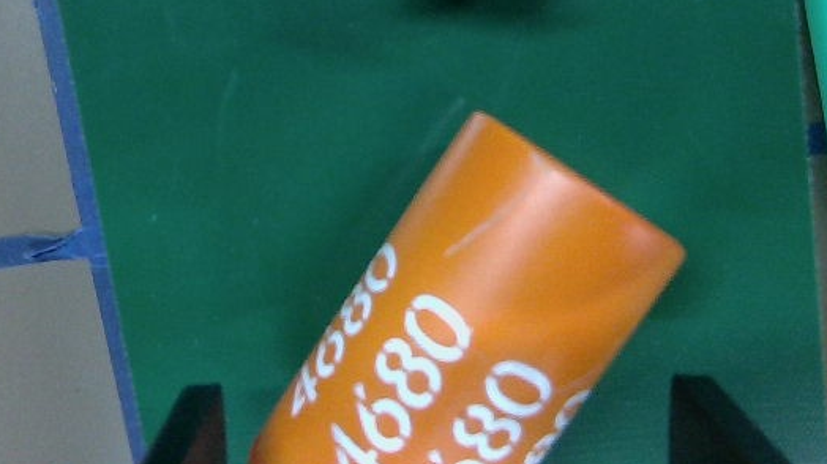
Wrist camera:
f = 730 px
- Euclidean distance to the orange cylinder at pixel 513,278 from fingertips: 5.8 centimetres
